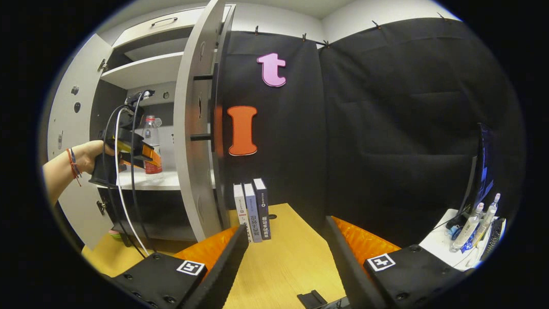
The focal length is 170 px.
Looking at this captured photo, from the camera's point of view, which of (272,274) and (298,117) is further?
(298,117)

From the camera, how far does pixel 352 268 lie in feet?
0.201

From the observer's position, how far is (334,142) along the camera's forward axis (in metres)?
0.994

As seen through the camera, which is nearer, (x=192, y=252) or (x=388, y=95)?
(x=192, y=252)

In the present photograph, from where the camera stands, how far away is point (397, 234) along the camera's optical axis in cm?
60.1

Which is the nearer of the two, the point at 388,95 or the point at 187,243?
the point at 187,243

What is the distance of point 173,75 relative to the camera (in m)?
0.495

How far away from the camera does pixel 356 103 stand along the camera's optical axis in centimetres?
83.4

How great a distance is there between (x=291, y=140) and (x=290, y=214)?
500 mm

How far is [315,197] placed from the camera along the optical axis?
1083mm

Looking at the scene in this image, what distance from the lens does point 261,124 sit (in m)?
0.950

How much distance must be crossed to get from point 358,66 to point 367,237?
3.467 ft

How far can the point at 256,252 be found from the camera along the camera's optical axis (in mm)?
543

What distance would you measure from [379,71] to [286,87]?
58.6cm

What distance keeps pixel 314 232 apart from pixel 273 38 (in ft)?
4.577

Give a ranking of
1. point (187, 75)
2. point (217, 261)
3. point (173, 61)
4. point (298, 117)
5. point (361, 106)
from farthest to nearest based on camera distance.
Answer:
point (298, 117) → point (361, 106) → point (173, 61) → point (187, 75) → point (217, 261)

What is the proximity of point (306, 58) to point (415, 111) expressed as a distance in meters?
0.831

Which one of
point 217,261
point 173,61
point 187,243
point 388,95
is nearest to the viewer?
point 217,261

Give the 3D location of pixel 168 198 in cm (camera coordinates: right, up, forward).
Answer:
(-57.6, -26.7, 72.4)

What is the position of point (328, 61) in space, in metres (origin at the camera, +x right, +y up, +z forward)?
(0.380, 0.763, 0.959)

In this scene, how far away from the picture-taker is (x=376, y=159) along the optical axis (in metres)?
0.755

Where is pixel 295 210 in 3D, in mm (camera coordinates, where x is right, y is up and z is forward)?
(146, -439, 1063)

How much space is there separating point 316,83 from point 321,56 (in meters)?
0.299
